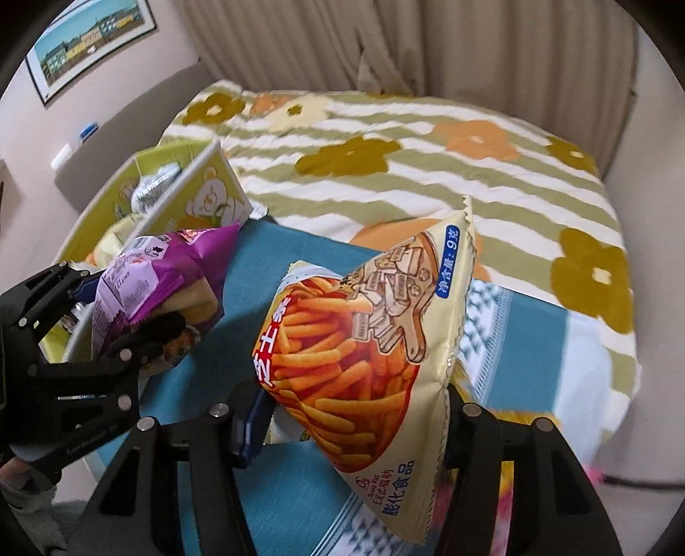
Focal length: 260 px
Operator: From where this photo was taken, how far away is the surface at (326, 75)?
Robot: About 1014 mm
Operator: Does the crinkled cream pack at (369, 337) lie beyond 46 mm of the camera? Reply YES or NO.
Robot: YES
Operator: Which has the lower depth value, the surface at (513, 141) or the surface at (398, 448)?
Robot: The surface at (398, 448)
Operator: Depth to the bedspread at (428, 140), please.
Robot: About 678 mm
